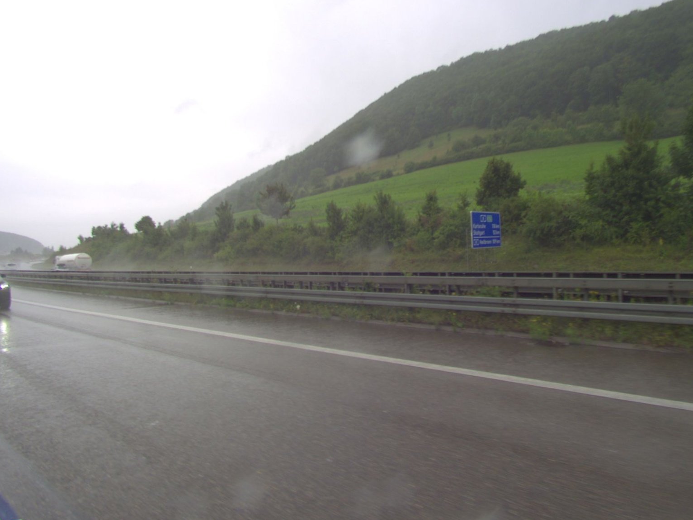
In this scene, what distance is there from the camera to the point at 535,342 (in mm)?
8874

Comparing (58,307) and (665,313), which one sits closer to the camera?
(665,313)

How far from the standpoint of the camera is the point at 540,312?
29.4 ft

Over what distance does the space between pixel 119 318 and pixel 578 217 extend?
95.8ft

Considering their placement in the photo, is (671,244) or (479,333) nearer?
(479,333)

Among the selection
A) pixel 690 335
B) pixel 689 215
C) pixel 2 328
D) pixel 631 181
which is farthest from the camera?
pixel 631 181

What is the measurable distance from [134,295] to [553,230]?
87.7ft

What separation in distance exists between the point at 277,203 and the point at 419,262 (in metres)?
28.4

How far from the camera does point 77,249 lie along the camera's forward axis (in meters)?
64.7

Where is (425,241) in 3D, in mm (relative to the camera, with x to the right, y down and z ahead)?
(6708, -1537, 38754)

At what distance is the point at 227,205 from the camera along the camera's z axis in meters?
72.7

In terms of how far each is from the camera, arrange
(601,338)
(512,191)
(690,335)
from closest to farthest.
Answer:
1. (690,335)
2. (601,338)
3. (512,191)

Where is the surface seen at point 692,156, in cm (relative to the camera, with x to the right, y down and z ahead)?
(2156, -625, 2875)

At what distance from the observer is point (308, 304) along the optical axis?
13643 mm

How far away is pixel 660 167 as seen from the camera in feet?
95.0

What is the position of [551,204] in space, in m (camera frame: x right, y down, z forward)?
(14.57, -3.84, 32.59)

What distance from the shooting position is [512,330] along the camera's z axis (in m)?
9.35

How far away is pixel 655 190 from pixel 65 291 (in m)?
37.5

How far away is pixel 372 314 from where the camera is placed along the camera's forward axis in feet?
38.8

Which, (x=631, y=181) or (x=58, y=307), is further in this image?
(x=631, y=181)

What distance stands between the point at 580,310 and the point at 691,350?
5.67 feet

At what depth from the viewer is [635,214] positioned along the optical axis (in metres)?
29.4

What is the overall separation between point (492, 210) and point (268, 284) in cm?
2551
